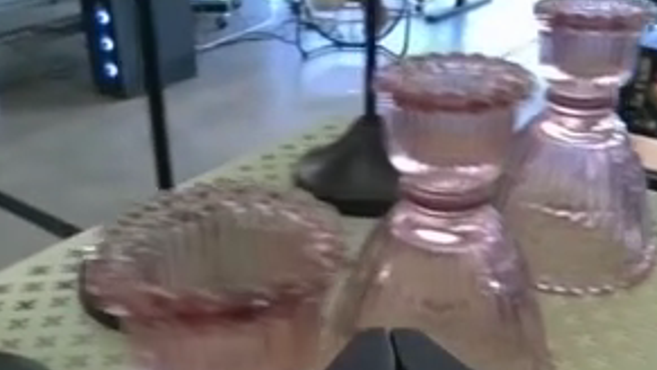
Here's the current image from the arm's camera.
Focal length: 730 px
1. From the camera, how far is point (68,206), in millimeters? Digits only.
2411
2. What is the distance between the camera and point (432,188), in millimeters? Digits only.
186
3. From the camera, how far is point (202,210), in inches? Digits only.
4.8
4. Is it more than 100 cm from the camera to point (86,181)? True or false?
true
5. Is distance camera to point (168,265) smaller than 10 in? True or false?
true
